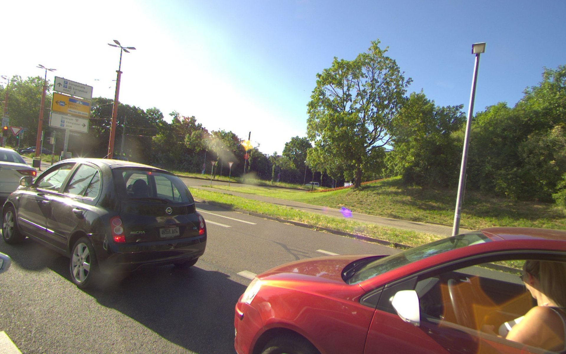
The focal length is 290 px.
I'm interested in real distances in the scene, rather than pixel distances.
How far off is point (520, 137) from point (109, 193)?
2395cm

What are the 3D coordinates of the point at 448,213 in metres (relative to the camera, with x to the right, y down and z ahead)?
(9.22, 1.52, 16.32)

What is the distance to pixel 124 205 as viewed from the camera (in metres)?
3.55

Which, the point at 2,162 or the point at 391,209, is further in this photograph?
the point at 391,209

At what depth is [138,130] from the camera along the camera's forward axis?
215 ft

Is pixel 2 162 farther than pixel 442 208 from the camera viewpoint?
No

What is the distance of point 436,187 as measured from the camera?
66.1ft

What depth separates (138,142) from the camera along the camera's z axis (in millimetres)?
63609

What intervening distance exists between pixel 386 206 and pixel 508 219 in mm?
6346

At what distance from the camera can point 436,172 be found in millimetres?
19638

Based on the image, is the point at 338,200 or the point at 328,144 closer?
the point at 328,144

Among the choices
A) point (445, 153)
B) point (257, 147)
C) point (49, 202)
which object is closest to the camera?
point (49, 202)

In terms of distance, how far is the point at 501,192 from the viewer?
1714 centimetres

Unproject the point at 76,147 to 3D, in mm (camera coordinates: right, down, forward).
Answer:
(-45728, -7938, 64010)

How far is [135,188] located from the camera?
465 centimetres

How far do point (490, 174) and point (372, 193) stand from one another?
7430 millimetres

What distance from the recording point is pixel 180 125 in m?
73.9

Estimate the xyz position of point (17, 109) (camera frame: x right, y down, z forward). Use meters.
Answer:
(-60.60, -16.47, 65.98)

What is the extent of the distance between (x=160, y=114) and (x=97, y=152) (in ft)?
57.1

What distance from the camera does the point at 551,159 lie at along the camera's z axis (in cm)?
1683

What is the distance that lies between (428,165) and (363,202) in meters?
5.33

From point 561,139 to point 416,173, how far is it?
798cm

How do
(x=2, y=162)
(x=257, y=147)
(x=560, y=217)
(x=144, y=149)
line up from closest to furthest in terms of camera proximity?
(x=2, y=162)
(x=560, y=217)
(x=257, y=147)
(x=144, y=149)
